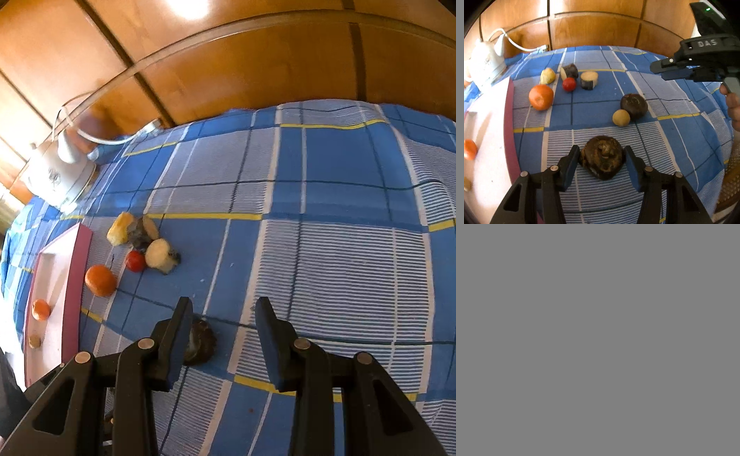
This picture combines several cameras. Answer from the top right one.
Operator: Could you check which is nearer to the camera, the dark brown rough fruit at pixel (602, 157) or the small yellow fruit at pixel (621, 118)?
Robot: The dark brown rough fruit.
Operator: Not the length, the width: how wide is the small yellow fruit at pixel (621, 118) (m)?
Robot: Roughly 0.024 m.
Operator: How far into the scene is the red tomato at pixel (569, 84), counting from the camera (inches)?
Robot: Roughly 6.9 in.
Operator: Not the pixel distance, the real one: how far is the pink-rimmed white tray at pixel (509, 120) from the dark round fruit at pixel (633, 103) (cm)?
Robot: Roughly 19.6 cm.
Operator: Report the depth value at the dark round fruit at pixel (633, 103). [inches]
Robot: Roughly 6.0 in.
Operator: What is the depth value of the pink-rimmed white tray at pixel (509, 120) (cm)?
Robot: Roughly 12.0 cm.
